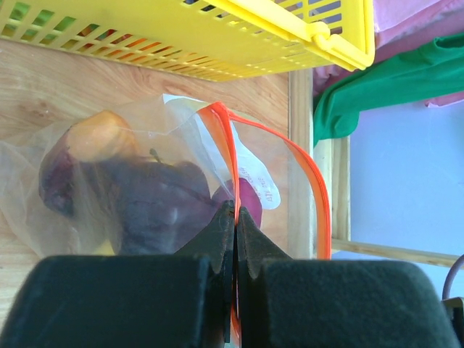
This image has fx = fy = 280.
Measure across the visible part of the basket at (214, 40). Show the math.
Real size ≈ 38.1 cm
Edge pixels: (14, 40), (373, 40)
Size in pixels = 373 - 14 = 359 px
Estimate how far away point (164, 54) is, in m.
0.306
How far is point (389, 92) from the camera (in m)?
0.637
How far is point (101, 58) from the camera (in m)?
0.325
